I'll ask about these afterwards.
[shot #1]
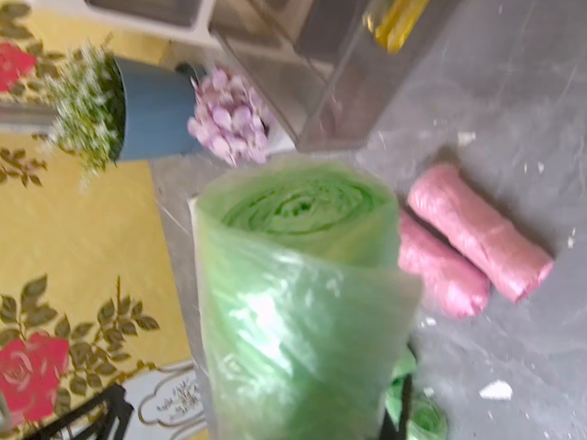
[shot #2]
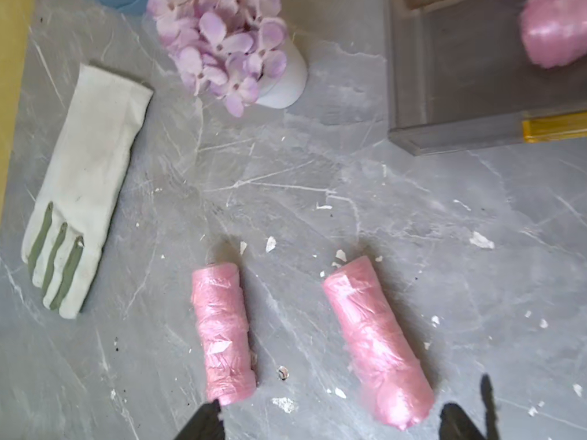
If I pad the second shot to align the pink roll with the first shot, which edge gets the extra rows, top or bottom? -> bottom
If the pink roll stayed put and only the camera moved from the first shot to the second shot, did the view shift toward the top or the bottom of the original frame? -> the top
